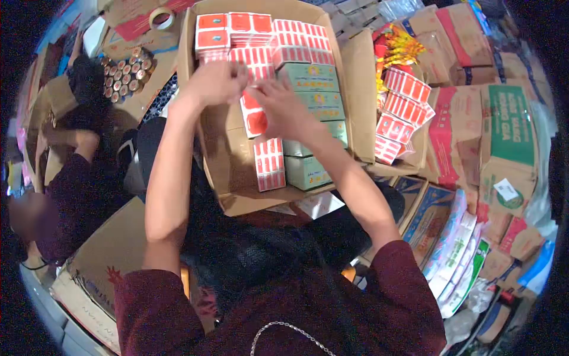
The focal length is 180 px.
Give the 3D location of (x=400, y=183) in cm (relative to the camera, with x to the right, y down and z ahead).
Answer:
(61.8, 2.5, 83.6)

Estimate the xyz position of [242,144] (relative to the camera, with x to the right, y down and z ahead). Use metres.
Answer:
(-0.114, -0.094, 0.480)

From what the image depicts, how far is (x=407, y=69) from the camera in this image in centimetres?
39.3

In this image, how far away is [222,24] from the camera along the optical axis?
0.955ft

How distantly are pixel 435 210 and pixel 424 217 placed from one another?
0.217 feet

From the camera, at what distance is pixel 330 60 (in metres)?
0.389

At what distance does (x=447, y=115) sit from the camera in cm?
46.8

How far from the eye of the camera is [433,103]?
1.800 feet

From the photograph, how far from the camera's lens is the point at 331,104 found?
406 mm

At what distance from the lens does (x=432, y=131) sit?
511mm

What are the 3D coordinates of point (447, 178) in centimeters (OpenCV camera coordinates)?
(75.6, -0.4, 59.5)

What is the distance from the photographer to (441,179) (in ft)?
2.083

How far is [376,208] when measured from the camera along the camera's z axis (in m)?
0.293
